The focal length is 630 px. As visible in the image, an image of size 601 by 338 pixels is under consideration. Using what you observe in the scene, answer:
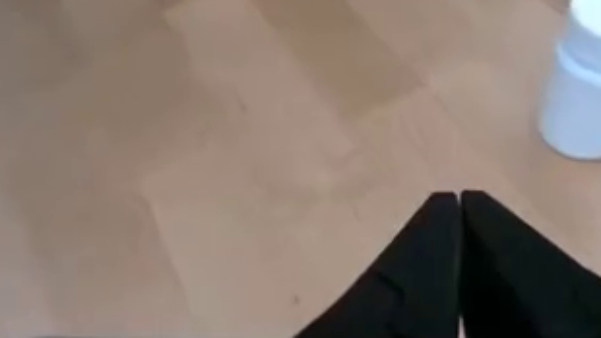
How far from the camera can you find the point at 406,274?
0.243 ft

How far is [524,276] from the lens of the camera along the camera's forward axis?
72 millimetres

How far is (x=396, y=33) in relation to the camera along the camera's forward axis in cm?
33.1

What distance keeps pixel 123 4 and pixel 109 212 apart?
145 mm

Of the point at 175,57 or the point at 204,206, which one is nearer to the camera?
the point at 204,206

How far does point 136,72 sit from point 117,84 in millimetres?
11

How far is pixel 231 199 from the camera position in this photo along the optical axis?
27.7 centimetres

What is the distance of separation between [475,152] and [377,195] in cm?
5.0

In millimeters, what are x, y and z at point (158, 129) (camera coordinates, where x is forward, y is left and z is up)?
(307, 66, 19)

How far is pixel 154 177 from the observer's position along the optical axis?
290 mm

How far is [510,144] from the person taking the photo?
0.908ft

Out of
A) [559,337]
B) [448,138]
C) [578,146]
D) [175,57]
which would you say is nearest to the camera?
[559,337]

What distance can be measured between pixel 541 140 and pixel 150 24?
220 mm

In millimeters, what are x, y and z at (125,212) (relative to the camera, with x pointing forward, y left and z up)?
(280, 73, -18)

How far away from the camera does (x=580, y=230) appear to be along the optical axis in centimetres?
24.6

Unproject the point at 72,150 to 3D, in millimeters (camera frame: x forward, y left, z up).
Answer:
(305, 104, 9)

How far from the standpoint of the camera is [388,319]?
0.06 m

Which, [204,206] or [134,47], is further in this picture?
[134,47]

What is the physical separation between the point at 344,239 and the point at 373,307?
0.631ft

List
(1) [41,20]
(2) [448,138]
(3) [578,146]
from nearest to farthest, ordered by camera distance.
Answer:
(3) [578,146] → (2) [448,138] → (1) [41,20]

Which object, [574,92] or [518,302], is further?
[574,92]

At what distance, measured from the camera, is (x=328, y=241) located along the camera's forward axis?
0.847 feet

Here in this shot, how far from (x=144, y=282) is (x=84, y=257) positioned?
0.03 m
